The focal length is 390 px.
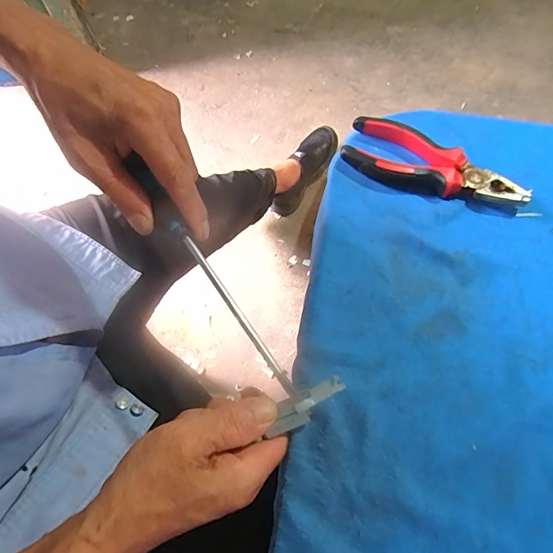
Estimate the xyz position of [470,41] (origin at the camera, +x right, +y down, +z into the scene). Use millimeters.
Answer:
(633, -764, 1276)

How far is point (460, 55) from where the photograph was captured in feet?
4.164

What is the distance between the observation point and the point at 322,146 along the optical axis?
3.447 feet

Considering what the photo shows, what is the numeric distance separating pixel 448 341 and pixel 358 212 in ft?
0.422

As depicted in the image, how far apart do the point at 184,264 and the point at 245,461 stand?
44.0 centimetres

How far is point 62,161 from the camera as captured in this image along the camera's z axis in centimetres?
141.7

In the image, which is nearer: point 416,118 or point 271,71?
point 416,118

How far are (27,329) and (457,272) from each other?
361 millimetres

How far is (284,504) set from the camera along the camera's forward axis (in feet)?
0.841

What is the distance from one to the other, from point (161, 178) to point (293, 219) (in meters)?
0.836

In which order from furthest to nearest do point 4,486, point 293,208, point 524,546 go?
point 293,208, point 4,486, point 524,546

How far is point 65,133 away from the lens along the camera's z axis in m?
0.254

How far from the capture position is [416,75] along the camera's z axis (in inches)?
48.99

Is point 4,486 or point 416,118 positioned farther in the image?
point 416,118

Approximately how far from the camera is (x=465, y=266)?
1.041 ft

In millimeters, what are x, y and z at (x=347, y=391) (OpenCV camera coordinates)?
(51, 82, 280)

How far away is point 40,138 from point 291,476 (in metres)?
1.507

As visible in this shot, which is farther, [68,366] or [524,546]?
[68,366]

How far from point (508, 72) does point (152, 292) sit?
1268 millimetres

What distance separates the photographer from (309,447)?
0.269m

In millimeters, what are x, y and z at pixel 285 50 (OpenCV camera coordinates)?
(33, -774, 1347)

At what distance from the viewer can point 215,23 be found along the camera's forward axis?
138.8 centimetres

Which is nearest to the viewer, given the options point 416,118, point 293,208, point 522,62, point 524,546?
point 524,546
